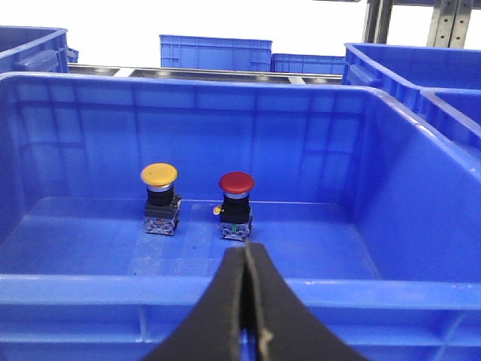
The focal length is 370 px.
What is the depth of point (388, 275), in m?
0.369
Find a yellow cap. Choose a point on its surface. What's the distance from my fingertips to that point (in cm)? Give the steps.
Where the fingertips would meet: pixel (247, 273), depth ≈ 11.7 cm
Yellow cap: pixel (158, 174), depth ≈ 39.9 cm
Forward = object depth - fingertip depth = 39.9 - 11.7 = 28.2 cm
Right of the fingertips ≈ -8.9 cm
Down from the fingertips ≈ -2.9 cm
Total distance = √(forward² + right² + down²) = √(28.2² + (-8.9)² + (-2.9)²) = 29.7 cm
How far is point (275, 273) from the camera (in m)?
0.094
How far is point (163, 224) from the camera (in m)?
0.422
